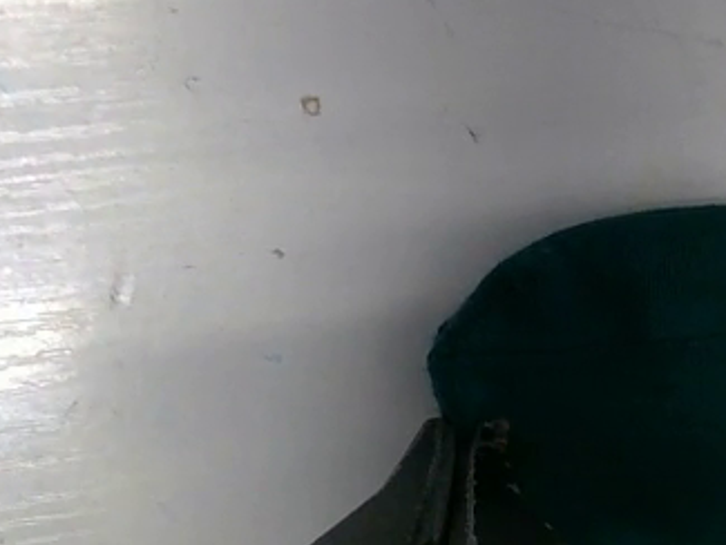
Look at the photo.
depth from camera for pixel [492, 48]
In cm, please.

Somewhere near 13.3cm.

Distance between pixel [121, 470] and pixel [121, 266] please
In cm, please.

Looks like 3.4cm.

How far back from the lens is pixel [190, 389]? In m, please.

Pixel [190, 389] sits about 0.143m away.

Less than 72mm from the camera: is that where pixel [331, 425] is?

no

